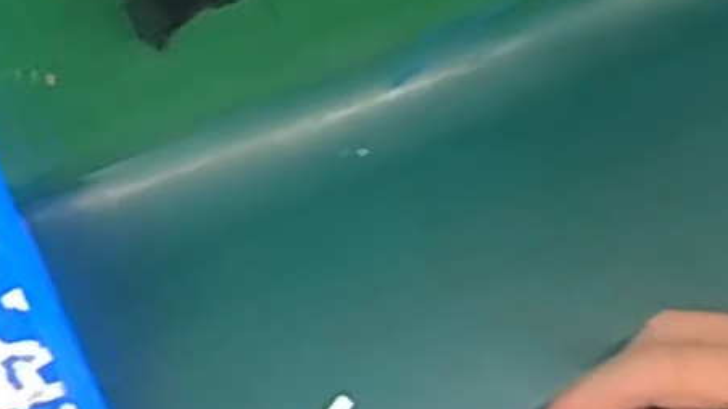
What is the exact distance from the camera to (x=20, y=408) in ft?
1.243

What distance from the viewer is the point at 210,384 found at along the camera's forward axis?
38.4 centimetres

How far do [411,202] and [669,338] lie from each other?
0.104 meters

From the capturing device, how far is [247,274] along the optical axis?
0.392 metres

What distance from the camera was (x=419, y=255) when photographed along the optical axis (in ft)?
1.311

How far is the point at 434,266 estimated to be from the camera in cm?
40.2

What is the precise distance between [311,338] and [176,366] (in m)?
0.046

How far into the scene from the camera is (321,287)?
15.51 inches

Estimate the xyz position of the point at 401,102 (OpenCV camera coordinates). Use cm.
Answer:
(1.4, -3.8, 41.1)

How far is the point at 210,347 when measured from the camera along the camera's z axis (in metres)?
0.386

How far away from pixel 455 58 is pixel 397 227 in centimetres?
7.2

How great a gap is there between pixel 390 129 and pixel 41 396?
149 mm

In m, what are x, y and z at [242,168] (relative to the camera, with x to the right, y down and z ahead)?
(-0.042, -0.013, 0.395)

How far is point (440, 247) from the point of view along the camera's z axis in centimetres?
40.5

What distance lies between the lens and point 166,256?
0.388 metres

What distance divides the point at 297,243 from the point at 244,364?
44 millimetres

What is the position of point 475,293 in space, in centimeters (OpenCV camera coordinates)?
(4.0, 3.2, 40.4)
